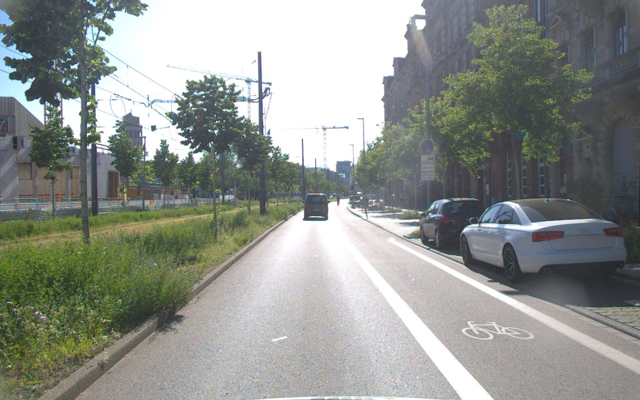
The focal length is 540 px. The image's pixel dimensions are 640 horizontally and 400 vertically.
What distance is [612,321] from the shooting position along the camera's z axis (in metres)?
6.70

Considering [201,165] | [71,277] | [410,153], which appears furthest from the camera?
[201,165]

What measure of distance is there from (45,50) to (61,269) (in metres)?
2.68

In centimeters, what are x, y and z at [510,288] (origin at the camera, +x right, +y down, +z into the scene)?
(318, 150, 921)

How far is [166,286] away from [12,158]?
52.9 m

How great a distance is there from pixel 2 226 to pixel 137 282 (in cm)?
1625

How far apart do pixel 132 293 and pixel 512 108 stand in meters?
14.7

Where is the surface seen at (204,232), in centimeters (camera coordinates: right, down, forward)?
(-369, 105, 1648)

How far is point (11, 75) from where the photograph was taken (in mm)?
6402

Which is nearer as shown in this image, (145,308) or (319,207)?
(145,308)

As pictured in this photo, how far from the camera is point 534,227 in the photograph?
9.37m

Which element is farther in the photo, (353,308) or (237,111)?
(237,111)

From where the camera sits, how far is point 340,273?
10902 mm

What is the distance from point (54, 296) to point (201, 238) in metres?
9.44

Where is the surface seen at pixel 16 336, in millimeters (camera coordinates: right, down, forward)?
(-2820, 1212, 4910)

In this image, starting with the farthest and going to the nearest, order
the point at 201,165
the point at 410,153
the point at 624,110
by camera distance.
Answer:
the point at 201,165
the point at 410,153
the point at 624,110

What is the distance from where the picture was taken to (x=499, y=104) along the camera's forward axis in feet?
56.1

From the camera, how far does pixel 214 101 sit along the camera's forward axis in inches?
683

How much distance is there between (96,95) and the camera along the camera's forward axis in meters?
7.74

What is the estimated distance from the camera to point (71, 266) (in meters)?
6.43

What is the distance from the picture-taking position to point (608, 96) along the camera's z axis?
18.9 metres

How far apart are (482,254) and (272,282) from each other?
4907 mm

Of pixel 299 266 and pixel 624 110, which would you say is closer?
pixel 299 266
